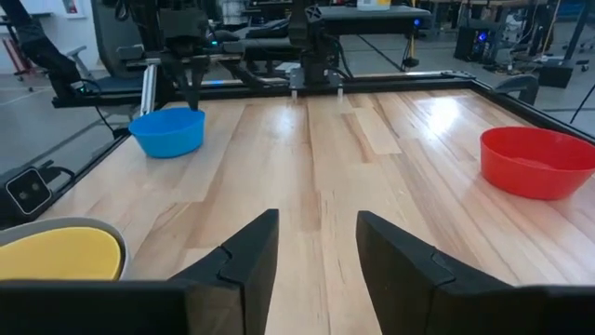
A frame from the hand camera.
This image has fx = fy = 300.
how much further forward from the jaw tips to the light blue bowl located at (x=162, y=138)
0.343m
how much further forward from the jaw tips to the red bowl located at (x=552, y=159)
0.265m
left or right to line up w/ the red bowl located at (x=552, y=159)?
right
Which way should the end effector shift to line up with the light blue bowl located at (x=162, y=138), left or right?
left
